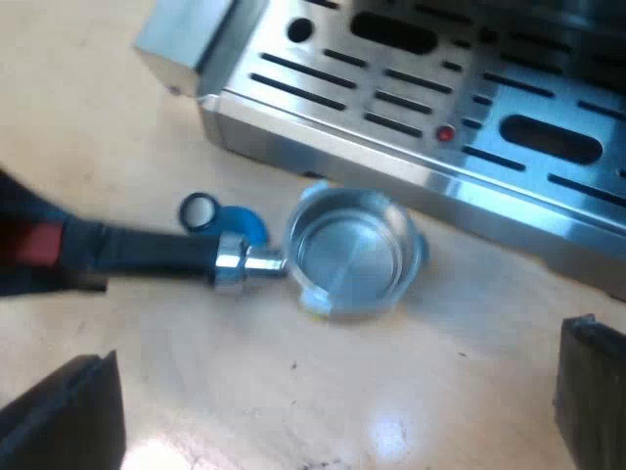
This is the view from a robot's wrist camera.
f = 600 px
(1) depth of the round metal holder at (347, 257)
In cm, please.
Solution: 31.0
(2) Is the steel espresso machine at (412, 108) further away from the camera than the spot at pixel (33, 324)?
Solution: no
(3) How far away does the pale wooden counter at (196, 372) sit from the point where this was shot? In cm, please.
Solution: 38.2
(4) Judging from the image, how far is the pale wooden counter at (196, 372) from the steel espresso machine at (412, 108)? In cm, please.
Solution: 21.1
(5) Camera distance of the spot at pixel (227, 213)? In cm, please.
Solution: 35.9
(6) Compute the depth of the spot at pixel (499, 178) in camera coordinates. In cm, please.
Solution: 32.7
